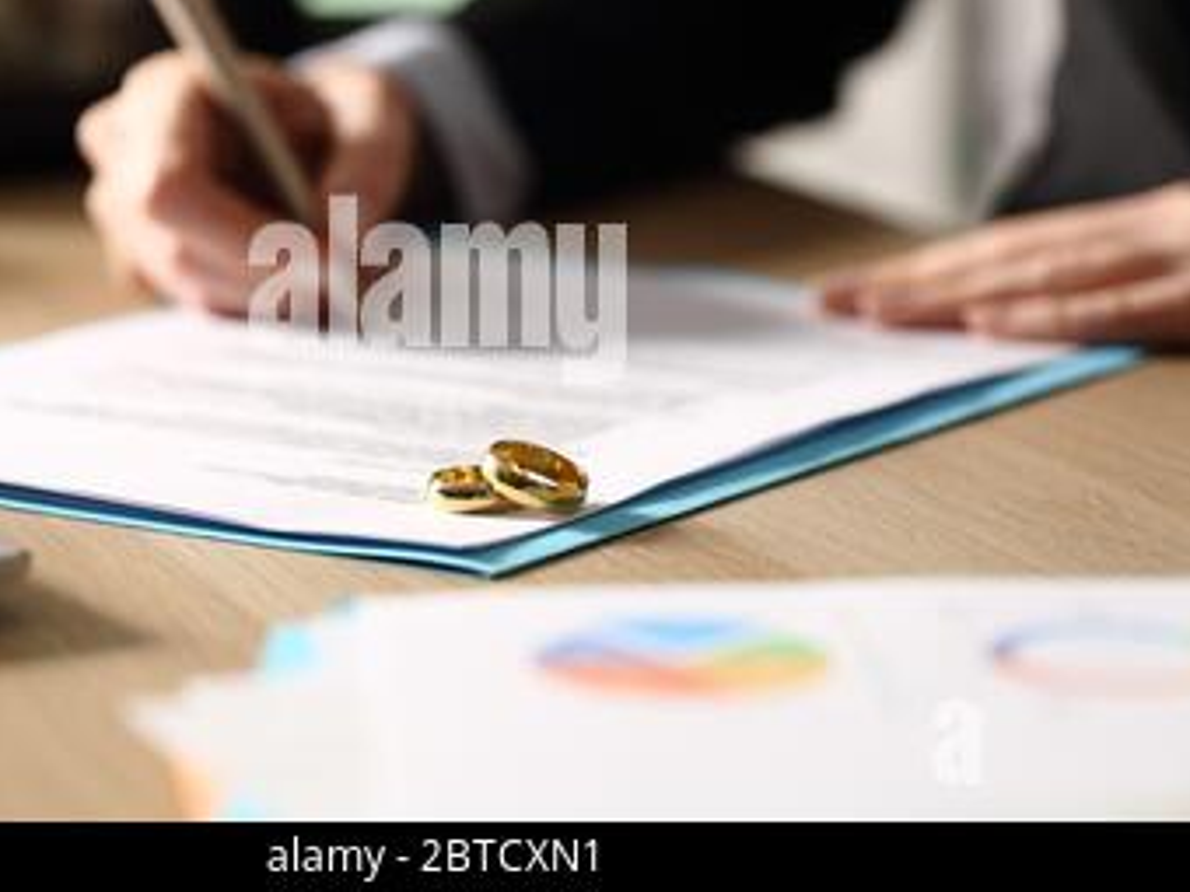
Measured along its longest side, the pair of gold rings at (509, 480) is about 35 mm.
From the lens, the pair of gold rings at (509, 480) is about 871 mm away.
